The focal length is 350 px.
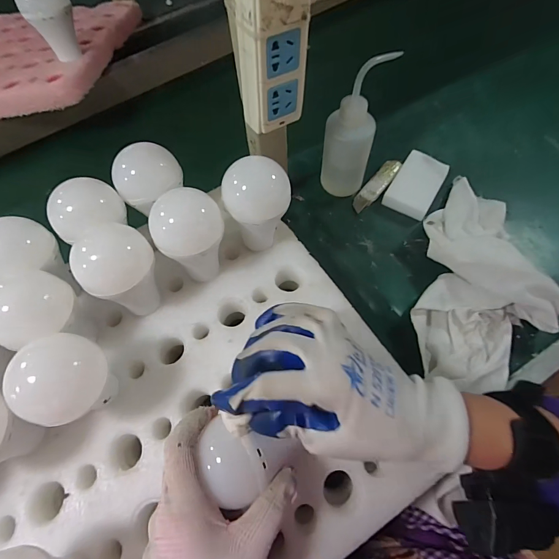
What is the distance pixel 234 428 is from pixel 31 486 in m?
0.199

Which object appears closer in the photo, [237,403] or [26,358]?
[237,403]

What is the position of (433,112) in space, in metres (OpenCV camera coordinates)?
(0.260, -0.282, 0.585)

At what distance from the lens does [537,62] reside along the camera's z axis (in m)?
0.686

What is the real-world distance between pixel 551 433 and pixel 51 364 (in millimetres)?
355

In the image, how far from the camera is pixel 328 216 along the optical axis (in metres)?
0.499

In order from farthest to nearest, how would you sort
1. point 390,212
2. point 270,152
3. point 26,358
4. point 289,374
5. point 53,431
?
point 390,212, point 270,152, point 53,431, point 26,358, point 289,374

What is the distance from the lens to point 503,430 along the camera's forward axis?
0.745 feet

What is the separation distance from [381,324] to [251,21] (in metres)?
0.329

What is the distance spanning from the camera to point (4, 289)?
280 mm

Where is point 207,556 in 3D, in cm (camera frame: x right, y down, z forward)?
(-4.4, 16.9, 21.1)

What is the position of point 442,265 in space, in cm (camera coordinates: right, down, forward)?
(20.4, -1.8, 43.2)

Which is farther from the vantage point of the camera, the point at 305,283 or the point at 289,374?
the point at 305,283

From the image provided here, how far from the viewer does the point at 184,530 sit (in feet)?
0.712

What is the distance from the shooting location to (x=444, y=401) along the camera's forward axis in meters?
0.227

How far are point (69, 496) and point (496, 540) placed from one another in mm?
321

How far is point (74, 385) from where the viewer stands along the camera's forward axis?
256 millimetres

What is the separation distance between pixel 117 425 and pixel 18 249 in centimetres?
18.1

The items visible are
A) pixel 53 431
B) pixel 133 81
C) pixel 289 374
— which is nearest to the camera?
pixel 289 374

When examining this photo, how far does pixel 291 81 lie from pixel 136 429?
0.346 m

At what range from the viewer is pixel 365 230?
0.486 metres

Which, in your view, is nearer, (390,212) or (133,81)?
(390,212)

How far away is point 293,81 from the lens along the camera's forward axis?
1.044 ft
